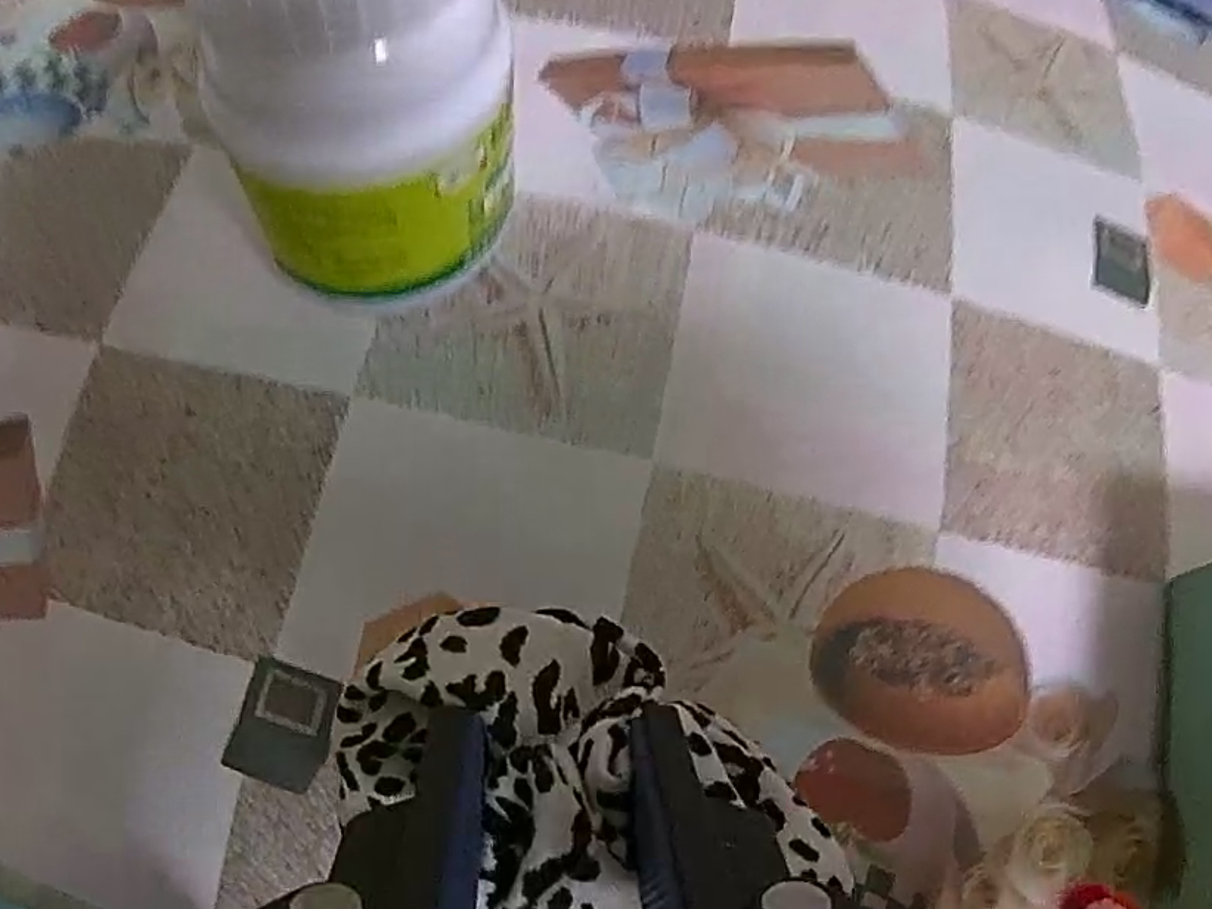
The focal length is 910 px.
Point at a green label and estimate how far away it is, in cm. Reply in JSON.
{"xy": [383, 220], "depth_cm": 15.8}
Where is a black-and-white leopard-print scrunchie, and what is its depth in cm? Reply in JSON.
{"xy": [551, 672], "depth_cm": 12.7}
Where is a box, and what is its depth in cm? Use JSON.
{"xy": [1200, 672], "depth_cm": 16.2}
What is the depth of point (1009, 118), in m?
0.223
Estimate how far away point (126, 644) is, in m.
0.178
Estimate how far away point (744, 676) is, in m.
0.179
